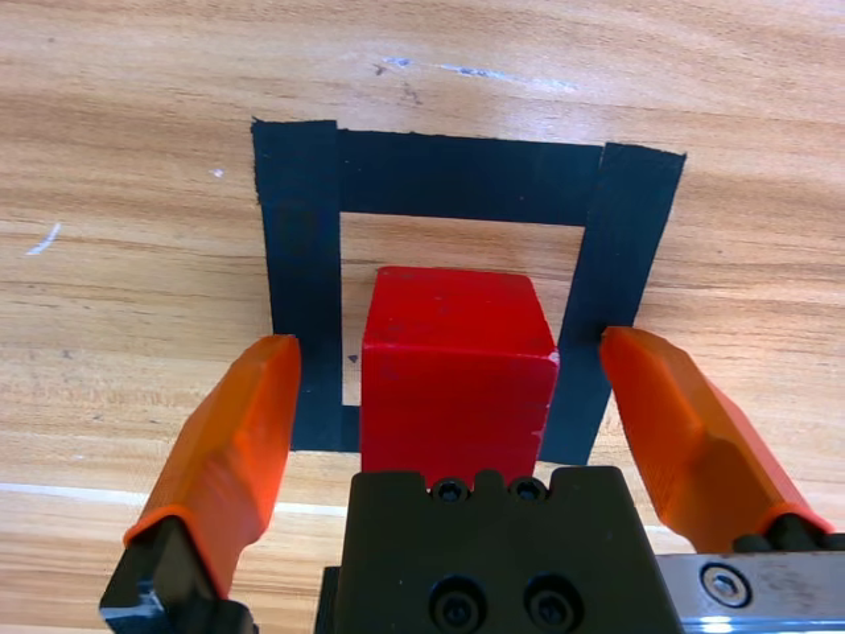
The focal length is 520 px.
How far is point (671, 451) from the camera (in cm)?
10.4
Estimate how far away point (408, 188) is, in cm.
12.8
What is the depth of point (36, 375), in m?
0.160
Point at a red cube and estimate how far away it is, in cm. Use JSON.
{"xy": [458, 359], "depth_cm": 10.3}
